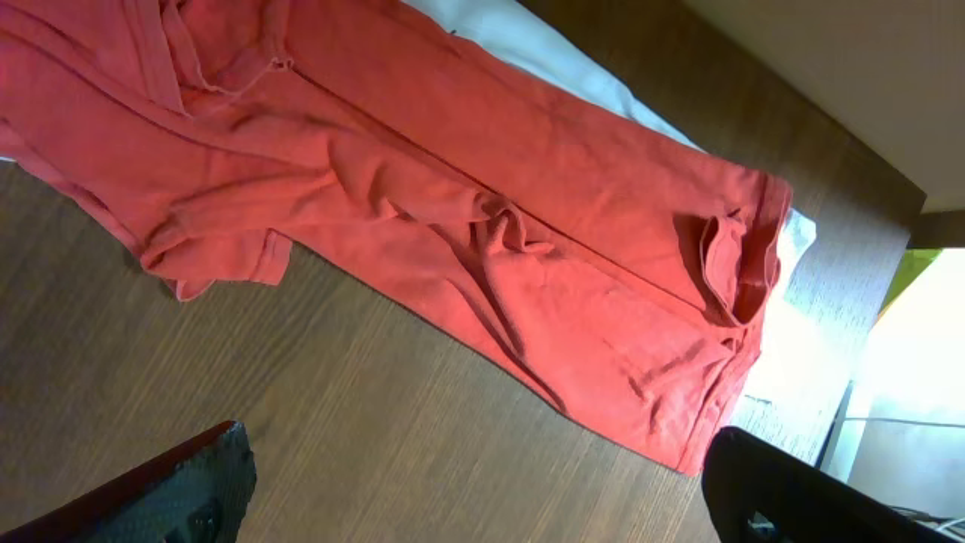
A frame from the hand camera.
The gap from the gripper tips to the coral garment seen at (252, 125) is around 0.25 m.
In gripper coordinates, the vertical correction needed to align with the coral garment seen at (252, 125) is 0.03 m up.
